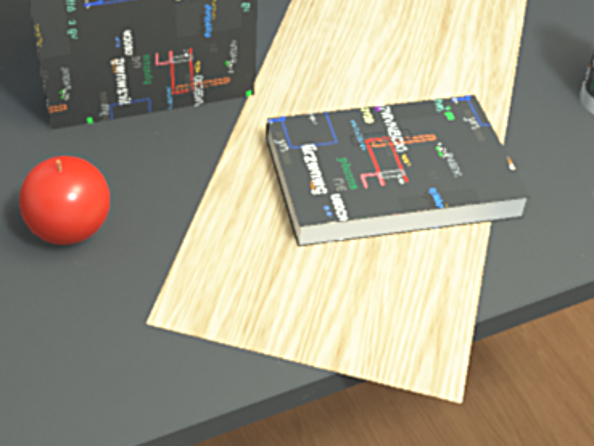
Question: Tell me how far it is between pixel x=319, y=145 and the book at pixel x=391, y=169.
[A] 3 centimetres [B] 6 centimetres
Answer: [B]

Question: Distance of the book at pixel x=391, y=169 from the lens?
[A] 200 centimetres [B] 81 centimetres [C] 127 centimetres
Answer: [B]

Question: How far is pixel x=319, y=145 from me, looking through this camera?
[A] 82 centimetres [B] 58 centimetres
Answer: [A]

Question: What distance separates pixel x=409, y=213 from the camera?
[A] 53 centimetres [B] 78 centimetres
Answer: [B]

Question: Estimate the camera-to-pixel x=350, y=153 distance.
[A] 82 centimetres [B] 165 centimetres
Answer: [A]

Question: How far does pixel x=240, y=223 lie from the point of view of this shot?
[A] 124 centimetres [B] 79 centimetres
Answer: [B]

